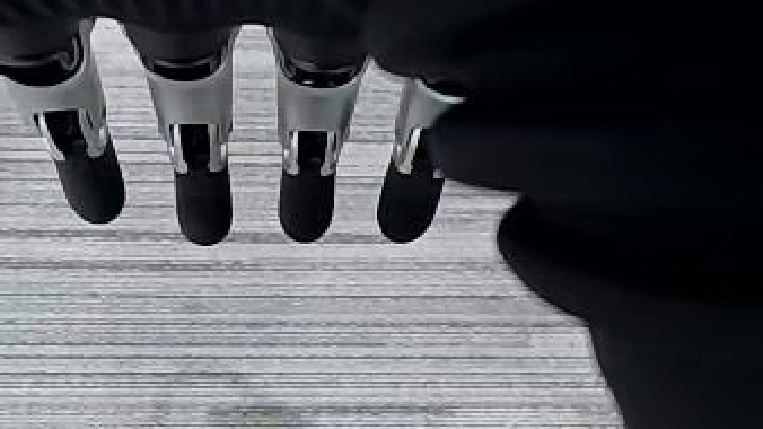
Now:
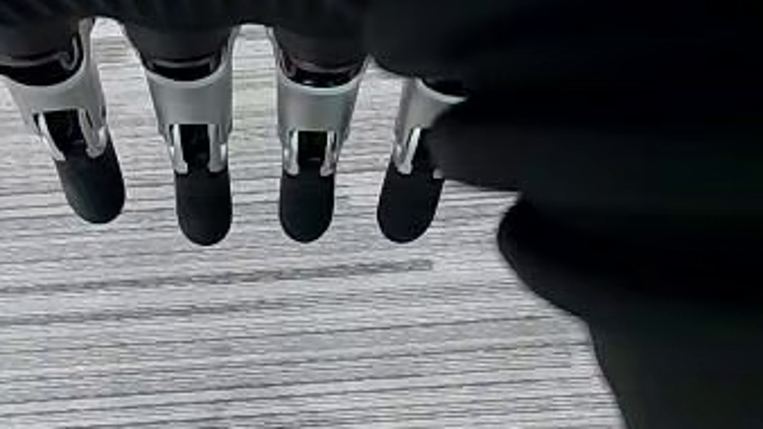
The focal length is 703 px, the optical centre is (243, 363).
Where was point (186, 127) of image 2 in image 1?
on the gripper
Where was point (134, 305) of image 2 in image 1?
[108, 257]
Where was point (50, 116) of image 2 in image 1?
on the gripper
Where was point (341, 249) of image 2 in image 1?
hidden
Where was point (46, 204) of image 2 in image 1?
[25, 147]
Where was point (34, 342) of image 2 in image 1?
[5, 285]
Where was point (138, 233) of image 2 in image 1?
hidden
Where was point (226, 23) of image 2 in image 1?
on the gripper
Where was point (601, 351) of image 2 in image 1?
on the gripper
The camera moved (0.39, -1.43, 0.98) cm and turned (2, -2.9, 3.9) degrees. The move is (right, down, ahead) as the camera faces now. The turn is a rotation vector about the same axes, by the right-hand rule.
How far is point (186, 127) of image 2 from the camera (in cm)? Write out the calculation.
In image 1: it moves with the camera, so can't triangulate
Depth ≈ 16.2 cm
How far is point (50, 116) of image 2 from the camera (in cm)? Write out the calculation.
In image 1: it moves with the camera, so can't triangulate
Depth ≈ 14.1 cm
